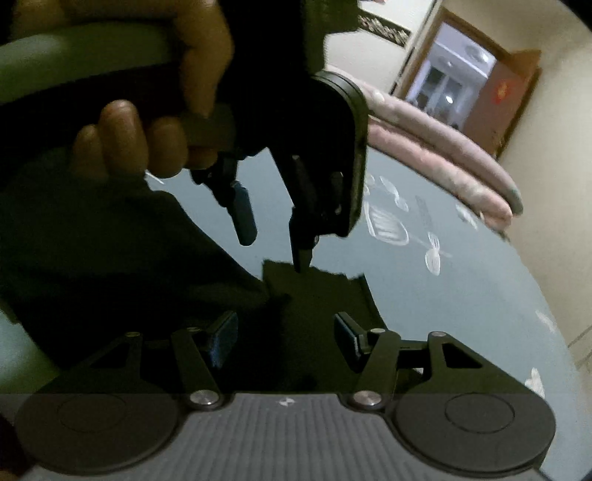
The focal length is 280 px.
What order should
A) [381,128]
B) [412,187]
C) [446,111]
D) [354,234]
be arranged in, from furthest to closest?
1. [446,111]
2. [381,128]
3. [412,187]
4. [354,234]

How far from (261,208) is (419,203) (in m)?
0.412

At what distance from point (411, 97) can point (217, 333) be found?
3.281m

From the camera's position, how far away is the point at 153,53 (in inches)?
3.26

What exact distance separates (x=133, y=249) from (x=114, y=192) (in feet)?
0.283

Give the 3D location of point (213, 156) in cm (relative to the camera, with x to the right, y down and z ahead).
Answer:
(-4.2, -5.4, 14.2)

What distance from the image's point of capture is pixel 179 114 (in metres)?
0.109

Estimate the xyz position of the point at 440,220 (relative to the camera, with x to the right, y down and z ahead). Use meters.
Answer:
(0.336, -0.076, 0.540)

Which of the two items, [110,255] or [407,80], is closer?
[110,255]

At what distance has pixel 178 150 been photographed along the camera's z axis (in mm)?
111

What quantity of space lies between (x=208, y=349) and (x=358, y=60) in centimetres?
250.7

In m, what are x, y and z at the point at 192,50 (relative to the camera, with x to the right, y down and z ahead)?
(-0.039, -0.083, 0.083)

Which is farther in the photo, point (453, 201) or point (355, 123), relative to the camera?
point (453, 201)

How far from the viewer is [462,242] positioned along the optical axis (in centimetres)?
50.4

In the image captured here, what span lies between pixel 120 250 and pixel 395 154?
33.04 inches

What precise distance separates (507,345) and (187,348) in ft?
1.430

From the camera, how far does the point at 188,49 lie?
0.084m

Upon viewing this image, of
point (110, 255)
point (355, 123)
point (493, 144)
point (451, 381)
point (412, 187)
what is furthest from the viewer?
point (493, 144)

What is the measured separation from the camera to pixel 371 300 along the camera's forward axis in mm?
263

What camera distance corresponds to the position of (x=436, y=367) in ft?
0.210

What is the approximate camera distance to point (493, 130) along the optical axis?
68.84 inches

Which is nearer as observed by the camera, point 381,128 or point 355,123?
point 355,123

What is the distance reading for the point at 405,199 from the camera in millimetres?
546
